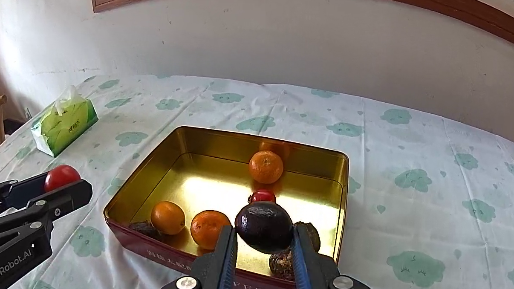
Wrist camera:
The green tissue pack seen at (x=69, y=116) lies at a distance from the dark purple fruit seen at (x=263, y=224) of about 50.1 cm.
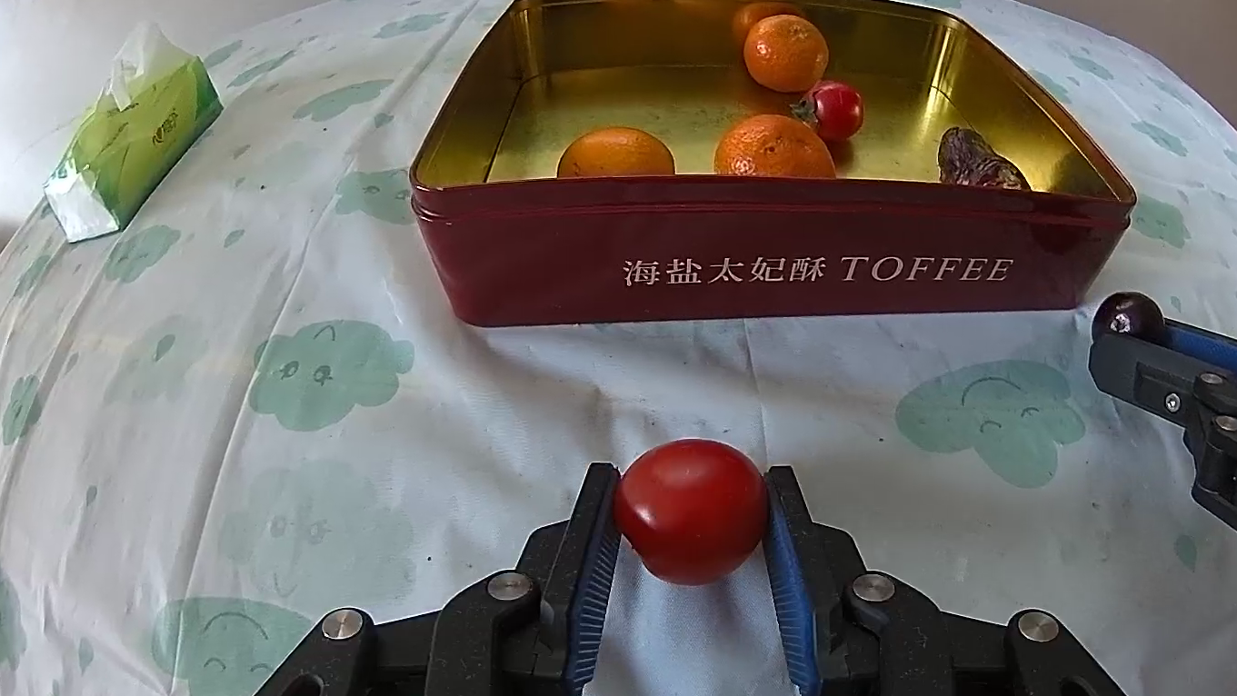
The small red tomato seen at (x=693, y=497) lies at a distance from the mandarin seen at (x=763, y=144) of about 11.6 cm.
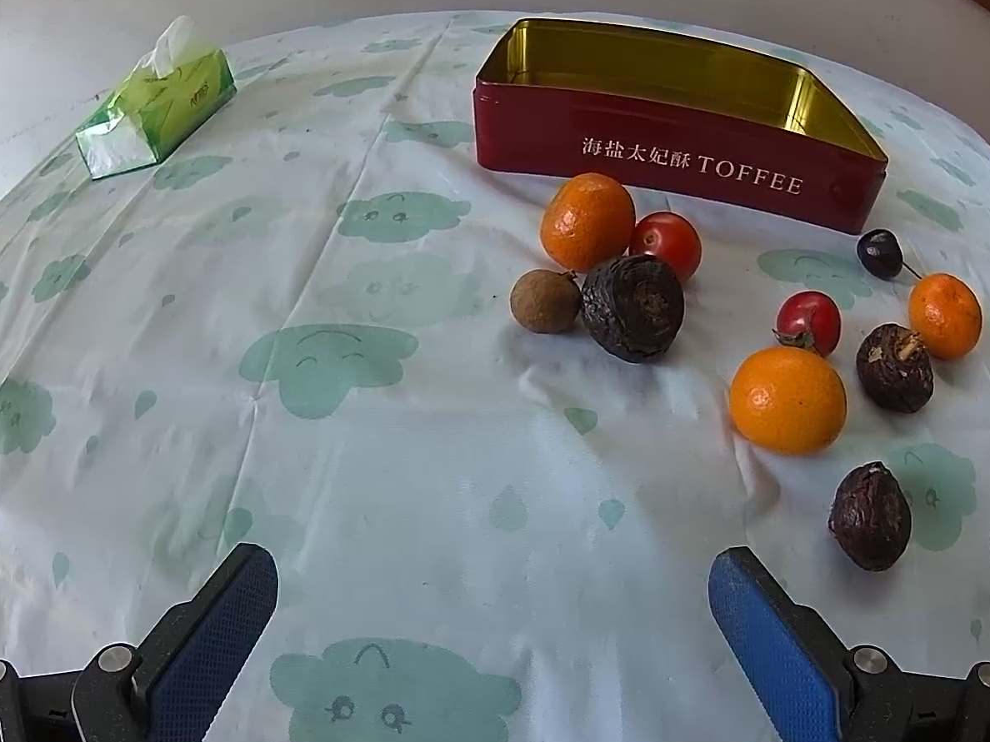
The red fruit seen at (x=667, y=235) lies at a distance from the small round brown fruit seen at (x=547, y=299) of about 6.0 cm.
